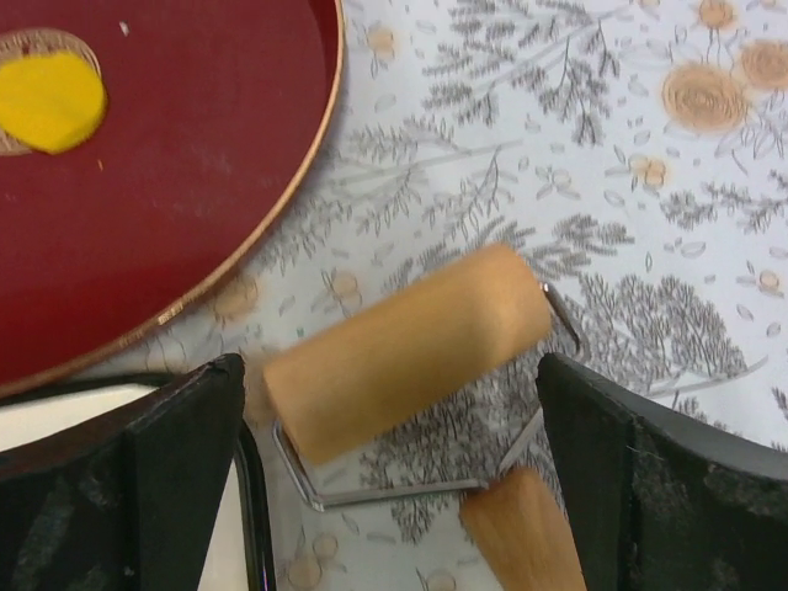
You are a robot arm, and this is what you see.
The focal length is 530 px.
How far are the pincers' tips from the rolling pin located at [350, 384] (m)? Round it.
0.02
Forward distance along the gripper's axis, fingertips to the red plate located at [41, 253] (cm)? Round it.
7
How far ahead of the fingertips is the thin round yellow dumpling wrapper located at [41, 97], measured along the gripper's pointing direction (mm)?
142
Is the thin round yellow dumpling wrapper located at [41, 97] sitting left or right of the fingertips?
left
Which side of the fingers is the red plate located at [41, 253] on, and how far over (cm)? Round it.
14 to the left
